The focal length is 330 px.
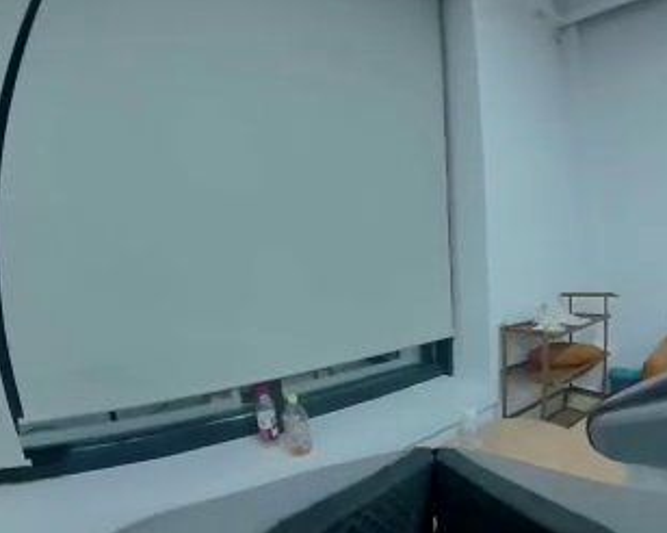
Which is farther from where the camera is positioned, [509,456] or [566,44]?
[566,44]

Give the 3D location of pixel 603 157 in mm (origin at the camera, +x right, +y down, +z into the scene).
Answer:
(1719, -786, 1635)

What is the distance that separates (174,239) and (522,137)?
1683 mm

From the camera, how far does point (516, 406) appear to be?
1.413 meters

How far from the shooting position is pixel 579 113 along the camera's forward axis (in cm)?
175.7

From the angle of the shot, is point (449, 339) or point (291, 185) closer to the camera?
point (291, 185)

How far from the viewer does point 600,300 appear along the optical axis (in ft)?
5.294

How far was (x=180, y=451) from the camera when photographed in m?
1.128

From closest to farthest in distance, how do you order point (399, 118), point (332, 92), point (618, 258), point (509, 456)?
1. point (509, 456)
2. point (332, 92)
3. point (399, 118)
4. point (618, 258)

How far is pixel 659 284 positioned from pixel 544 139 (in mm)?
1174

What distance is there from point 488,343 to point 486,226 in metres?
0.560

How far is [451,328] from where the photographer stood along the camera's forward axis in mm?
1550

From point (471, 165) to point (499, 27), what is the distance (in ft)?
2.948

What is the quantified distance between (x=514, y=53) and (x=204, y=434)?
2.409 meters

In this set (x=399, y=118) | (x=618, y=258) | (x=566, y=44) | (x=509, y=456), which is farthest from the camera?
(x=566, y=44)

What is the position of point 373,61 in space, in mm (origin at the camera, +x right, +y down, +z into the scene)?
(135, -924, 1366)

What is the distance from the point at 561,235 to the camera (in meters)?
1.666

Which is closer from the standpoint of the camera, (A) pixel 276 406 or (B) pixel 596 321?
(A) pixel 276 406

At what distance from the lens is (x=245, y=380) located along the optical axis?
1.135 meters

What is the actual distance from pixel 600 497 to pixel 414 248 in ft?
4.733

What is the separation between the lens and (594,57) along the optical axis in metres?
1.619

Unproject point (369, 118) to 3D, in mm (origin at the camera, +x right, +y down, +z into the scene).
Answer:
(129, -637, 1357)

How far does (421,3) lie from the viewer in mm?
1489
